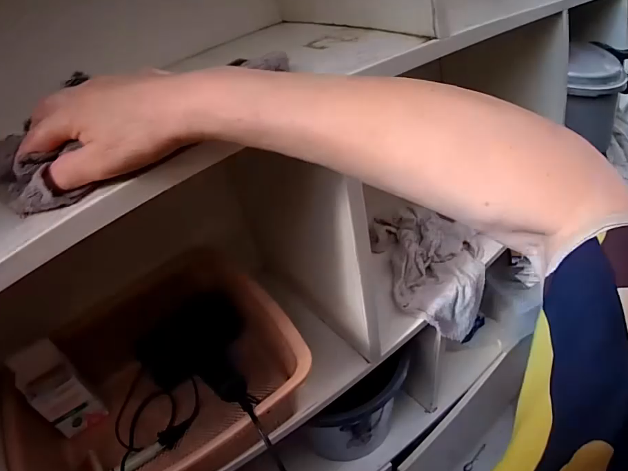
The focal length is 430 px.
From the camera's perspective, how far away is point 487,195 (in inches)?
8.04

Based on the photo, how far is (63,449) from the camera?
46.0cm

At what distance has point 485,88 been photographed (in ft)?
2.04

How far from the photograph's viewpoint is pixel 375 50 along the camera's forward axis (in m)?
0.35

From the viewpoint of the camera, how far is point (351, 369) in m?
0.54

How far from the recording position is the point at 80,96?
0.23m

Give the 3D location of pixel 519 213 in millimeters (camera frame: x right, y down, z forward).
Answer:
(108, -12, 203)

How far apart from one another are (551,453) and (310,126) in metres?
0.21

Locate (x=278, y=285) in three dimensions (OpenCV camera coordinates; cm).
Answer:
(-5.8, 8.0, 68.3)

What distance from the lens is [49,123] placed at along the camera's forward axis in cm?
22.6

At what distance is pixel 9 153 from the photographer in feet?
0.81

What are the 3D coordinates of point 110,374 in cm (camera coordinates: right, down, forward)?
(-29.5, 20.5, 54.9)

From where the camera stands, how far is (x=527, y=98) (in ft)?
1.99
